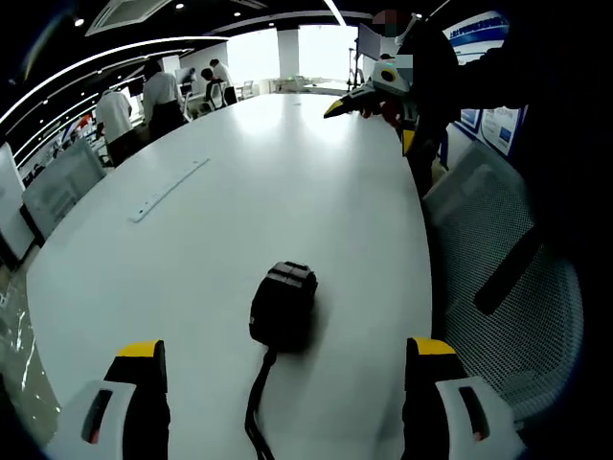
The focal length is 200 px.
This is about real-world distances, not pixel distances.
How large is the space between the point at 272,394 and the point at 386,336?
0.15 meters

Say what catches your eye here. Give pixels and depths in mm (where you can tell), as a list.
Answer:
- grey mesh chair [498,250]
- strap [258,402]: 167 mm
- tape measure [283,305]: 161 mm

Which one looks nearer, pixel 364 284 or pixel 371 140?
pixel 364 284

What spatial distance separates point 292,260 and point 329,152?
1.279 feet

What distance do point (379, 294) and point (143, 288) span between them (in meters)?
0.36

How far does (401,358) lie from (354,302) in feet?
0.32

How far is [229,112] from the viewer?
1.05 meters

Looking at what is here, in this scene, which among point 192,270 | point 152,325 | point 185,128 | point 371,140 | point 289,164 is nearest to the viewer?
point 152,325

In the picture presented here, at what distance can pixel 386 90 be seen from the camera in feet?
0.86

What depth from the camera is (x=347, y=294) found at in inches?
10.01

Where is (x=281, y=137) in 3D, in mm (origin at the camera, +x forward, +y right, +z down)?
(633, -51, -366)

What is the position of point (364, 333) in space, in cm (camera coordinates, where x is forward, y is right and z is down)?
(21.8, 8.2, 10.8)

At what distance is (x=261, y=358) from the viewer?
202mm

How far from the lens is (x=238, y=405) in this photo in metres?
0.16

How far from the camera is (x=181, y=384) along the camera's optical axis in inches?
6.70

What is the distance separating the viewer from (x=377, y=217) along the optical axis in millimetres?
352

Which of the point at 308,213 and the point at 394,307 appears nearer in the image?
the point at 394,307

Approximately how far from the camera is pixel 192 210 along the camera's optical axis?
0.38m
